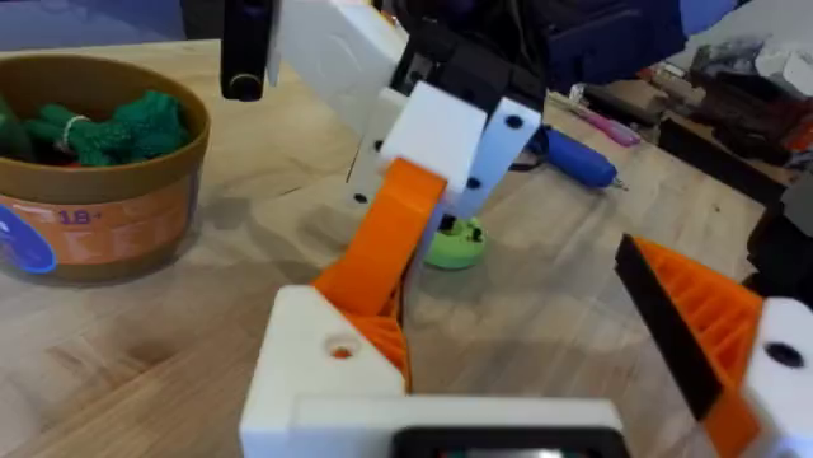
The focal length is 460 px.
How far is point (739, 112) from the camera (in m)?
1.616
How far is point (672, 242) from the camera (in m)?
0.614
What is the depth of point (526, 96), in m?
0.195
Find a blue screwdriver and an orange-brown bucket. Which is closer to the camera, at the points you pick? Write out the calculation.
Blue screwdriver: pixel (578, 158), depth: about 63.9 cm
Orange-brown bucket: pixel (103, 191), depth: about 24.9 cm
Comparison: 24.9 < 63.9
Answer: orange-brown bucket
